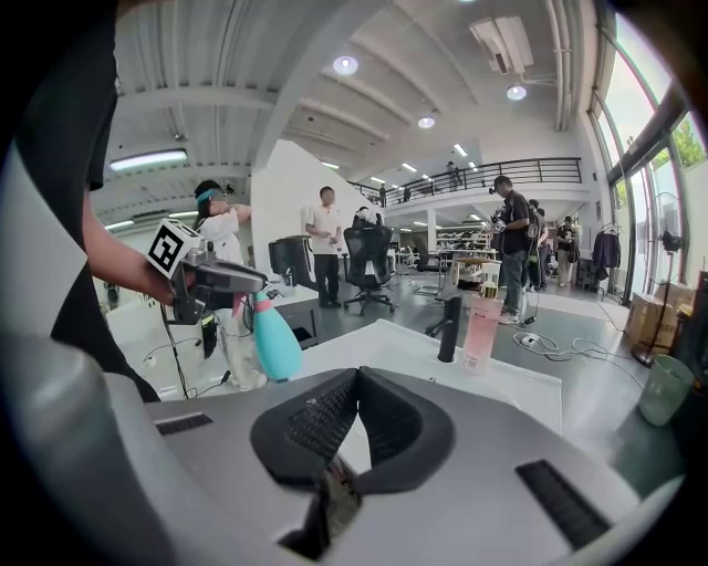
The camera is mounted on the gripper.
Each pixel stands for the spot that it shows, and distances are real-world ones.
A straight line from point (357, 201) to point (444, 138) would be 4.9 m long.
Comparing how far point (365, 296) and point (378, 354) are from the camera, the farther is point (365, 296).
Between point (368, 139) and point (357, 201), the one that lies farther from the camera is point (368, 139).
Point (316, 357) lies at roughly 0.5 m from the camera.
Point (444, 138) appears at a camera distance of 5.0 m.
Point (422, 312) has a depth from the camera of 2.1 m.
